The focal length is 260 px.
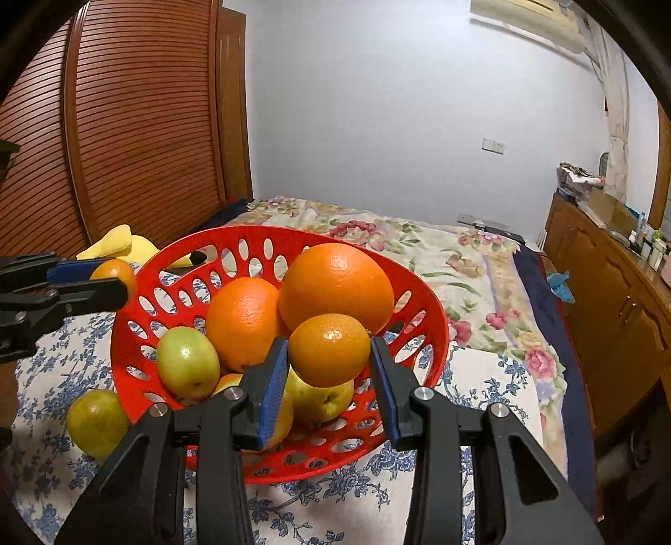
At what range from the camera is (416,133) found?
1509 mm

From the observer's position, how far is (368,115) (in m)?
1.541

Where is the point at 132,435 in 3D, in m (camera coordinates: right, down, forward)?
(-0.058, 0.045, 0.049)

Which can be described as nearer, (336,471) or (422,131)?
(336,471)

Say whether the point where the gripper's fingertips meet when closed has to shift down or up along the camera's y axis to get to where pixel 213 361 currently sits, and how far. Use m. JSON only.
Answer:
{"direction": "down", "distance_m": 0.020}

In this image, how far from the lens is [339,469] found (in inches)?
6.10

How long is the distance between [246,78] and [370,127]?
1.153 metres

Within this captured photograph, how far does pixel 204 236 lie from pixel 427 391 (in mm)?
240

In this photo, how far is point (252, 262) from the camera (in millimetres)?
279

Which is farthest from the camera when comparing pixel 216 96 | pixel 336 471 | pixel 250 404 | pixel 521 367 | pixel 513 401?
pixel 216 96

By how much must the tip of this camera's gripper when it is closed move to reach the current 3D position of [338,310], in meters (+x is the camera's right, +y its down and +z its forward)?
(0.005, -0.018, 0.037)

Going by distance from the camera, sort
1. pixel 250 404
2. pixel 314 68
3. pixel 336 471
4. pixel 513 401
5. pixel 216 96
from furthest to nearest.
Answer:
pixel 314 68, pixel 216 96, pixel 513 401, pixel 336 471, pixel 250 404

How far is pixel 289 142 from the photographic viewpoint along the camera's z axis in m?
1.857

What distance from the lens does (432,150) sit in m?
1.537

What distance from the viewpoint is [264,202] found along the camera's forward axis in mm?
1263

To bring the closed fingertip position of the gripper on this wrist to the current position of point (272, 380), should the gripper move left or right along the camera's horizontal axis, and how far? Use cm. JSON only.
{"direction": "left", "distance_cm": 2.2}

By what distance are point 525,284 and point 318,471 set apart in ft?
3.314

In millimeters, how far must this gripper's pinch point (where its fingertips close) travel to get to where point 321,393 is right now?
42

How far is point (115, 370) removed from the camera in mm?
117

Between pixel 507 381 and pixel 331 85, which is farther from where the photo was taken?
pixel 331 85

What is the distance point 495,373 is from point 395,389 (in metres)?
0.211

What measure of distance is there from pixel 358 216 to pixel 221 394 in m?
1.165

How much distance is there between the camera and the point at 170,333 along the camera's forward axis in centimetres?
16.0

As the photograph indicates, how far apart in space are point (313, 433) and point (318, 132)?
200.7 cm

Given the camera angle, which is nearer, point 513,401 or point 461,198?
point 513,401

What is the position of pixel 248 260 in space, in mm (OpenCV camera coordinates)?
(-85, -23, 265)

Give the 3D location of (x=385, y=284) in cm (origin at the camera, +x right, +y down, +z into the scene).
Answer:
(3.9, 0.2, 17.9)
